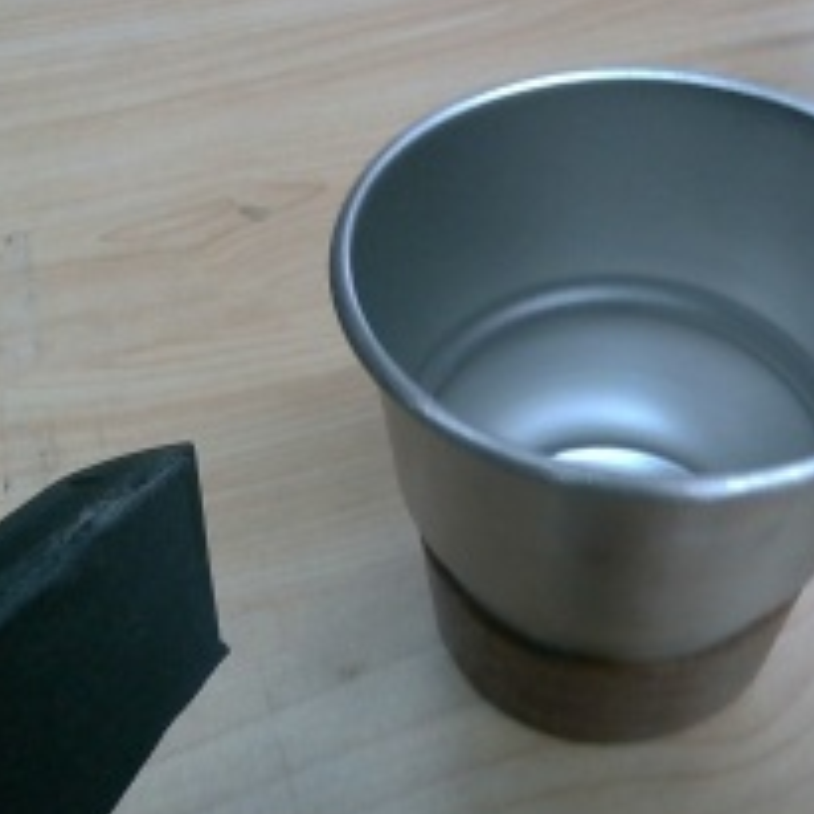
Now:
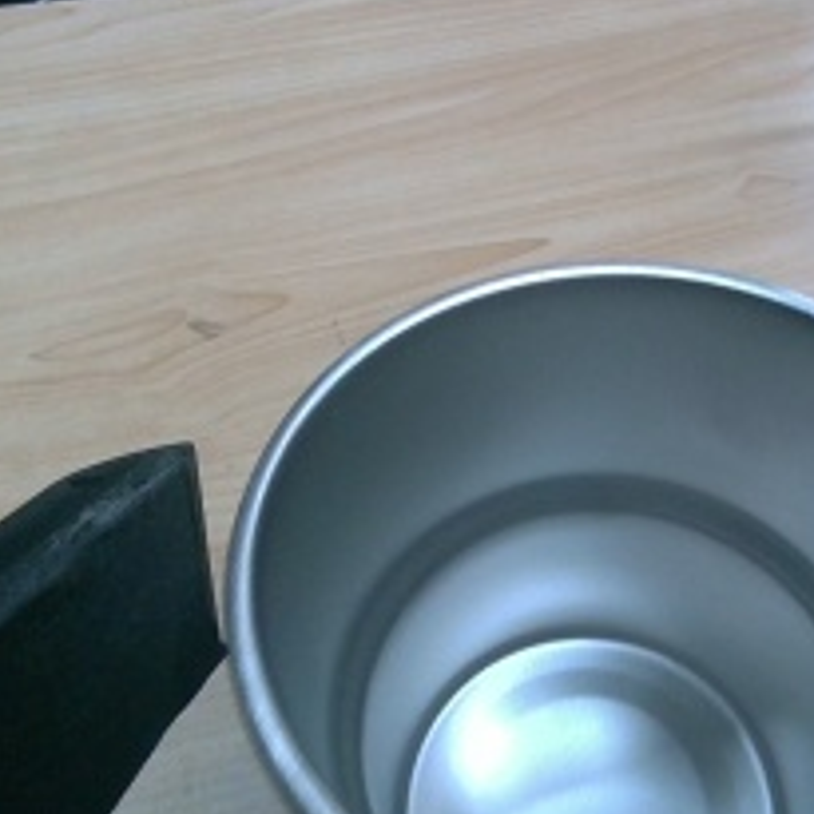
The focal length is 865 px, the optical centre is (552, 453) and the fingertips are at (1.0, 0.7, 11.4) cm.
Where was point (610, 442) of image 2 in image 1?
[613, 240]
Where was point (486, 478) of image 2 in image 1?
[511, 270]
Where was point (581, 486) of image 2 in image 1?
[591, 291]
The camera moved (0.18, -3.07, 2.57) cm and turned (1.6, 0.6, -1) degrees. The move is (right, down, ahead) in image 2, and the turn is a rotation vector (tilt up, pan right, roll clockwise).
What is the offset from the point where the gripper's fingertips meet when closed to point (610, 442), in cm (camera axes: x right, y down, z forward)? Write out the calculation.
In image 1: (613, 240)
Lens distortion: small
With the camera's turn undone = (613, 240) rotated by (-1.6, -0.6, 1) degrees = (607, 267)
Parallax in y = 267 - 442 = -175 px
Pixels from centre = 267 - 453 = -186 px
Depth = (focal length * move down - pixels from centre * move ahead) / parallax = (865 * (-3.07) - (-186) * 2.57) / (-175) = (-2655.55 - (-478.02)) / (-175) = -2177.53 / (-175) = 12.4 cm
Right of the camera = (x - centre x) * depth / focal length = (610 - 552) * 12.4 / 865 = 0.8 cm
Down from the camera = (y - centre y) * depth / focal length = (442 - 453) * 12.4 / 865 = -0.2 cm
Offset = (right, down, depth) - fingertips = (0.8, -0.2, 12.4) - (1.0, 0.7, 11.4) = (-0.2, -0.9, 1.0) cm
Would the fingertips close on that exact spot? maybe
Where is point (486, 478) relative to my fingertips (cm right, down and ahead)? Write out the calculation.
In image 1: (511, 270)
Lens distortion: small
With the camera's turn undone = (511, 270) rotated by (-1.6, -0.6, 1) degrees = (505, 294)
Parallax in y = 294 - 478 = -184 px
Pixels from centre = 294 - 453 = -159 px
Depth = (focal length * move down - pixels from centre * move ahead) / parallax = (865 * (-3.07) - (-159) * 2.57) / (-184) = (-2655.55 - (-408.63)) / (-184) = -2246.92 / (-184) = 12.2 cm
Right of the camera = (x - centre x) * depth / focal length = (486 - 552) * 12.2 / 865 = -0.9 cm
Down from the camera = (y - centre y) * depth / focal length = (478 - 453) * 12.2 / 865 = 0.4 cm
Offset = (right, down, depth) - fingertips = (-0.9, 0.4, 12.2) - (1.0, 0.7, 11.4) = (-1.9, -0.3, 0.8) cm
Would the fingertips close on that exact spot? maybe
